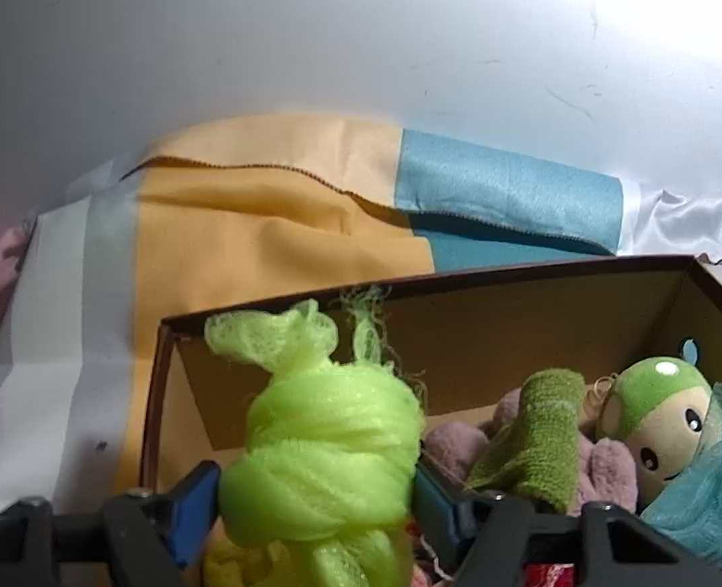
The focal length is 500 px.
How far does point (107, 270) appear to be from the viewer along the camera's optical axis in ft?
1.100

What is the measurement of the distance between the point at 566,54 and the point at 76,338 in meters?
0.496

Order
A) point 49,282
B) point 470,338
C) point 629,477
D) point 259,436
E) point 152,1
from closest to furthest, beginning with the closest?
point 259,436
point 629,477
point 470,338
point 49,282
point 152,1

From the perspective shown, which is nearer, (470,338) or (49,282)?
(470,338)

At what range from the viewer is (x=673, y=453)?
22.0 cm

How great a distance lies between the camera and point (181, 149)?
389 mm

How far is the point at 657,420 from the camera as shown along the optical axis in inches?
9.08

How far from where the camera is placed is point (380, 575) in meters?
0.117

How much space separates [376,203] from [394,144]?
0.061 m

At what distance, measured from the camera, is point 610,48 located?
41.1 cm

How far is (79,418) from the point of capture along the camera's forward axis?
10.68 inches

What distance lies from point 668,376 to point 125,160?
0.465 metres

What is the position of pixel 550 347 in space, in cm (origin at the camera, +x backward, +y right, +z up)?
(-29.7, 11.9, -3.1)

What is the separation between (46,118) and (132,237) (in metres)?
0.227

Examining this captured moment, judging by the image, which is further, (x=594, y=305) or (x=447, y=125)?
(x=447, y=125)

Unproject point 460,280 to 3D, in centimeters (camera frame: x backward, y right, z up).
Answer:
(-24.9, 5.0, 0.7)

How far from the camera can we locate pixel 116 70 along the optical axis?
0.407m

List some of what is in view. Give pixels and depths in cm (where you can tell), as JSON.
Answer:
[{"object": "lime mesh puff", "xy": [321, 441]}, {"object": "striped bedspread", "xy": [279, 219], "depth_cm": 40.4}]
